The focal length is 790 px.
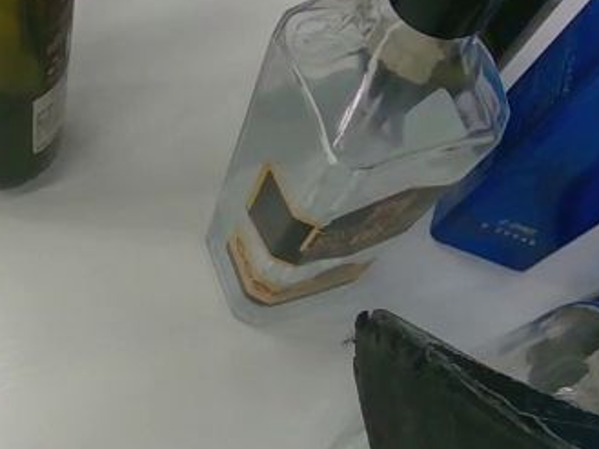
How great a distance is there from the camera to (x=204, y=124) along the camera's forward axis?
1.514 ft

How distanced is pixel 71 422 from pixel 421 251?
0.215 meters

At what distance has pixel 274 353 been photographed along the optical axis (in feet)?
1.374

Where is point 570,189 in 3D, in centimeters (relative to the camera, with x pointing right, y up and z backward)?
(11.9, 1.6, -39.0)

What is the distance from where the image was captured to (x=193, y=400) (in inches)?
15.67

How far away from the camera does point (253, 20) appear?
19.62 inches

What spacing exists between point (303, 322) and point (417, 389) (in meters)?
0.310

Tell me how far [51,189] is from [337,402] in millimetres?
191

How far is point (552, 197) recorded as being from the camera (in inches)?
15.72

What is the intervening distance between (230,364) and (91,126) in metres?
0.158

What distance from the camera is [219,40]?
486mm

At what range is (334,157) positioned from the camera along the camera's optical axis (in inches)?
10.13

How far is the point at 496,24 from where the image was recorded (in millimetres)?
388

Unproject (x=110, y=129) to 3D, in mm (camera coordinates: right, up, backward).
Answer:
(-110, 55, -445)

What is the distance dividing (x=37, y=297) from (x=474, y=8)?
0.270 metres

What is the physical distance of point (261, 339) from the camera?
42.0 cm

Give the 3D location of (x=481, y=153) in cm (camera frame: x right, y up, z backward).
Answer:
(5.8, 2.3, -27.8)

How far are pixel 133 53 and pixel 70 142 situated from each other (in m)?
0.072
